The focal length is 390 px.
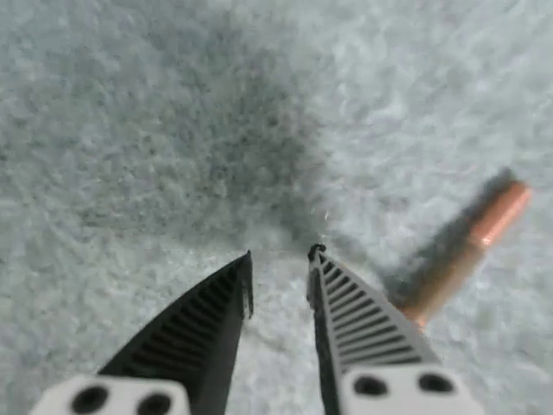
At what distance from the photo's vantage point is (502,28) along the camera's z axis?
14.3 centimetres

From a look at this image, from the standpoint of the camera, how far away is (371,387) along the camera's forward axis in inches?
2.93

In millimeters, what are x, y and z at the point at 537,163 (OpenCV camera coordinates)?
(94, -16, 142)

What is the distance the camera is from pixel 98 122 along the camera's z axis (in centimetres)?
13.5

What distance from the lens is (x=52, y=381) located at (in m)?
0.13

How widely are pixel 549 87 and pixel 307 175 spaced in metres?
0.10

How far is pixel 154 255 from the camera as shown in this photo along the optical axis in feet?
0.44

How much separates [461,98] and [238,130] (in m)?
0.08

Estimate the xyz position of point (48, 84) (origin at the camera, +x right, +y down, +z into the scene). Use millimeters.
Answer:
(-78, -42, 133)

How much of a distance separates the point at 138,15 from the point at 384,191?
4.14 inches

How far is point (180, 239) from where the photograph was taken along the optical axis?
0.14 meters

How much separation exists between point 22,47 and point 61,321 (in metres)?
0.09

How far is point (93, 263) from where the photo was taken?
0.441ft

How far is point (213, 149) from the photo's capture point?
13.6cm

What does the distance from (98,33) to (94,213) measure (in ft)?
0.20

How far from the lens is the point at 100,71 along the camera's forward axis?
0.13m

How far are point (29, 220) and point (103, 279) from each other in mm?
32

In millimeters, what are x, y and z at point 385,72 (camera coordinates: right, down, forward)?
(39, -48, 141)
